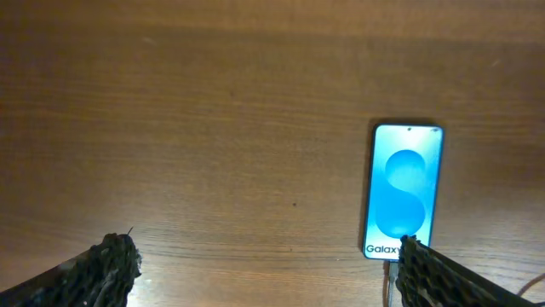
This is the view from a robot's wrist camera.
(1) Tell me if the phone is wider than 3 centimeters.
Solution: yes
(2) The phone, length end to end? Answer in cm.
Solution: I'd guess 15.7 centimeters.
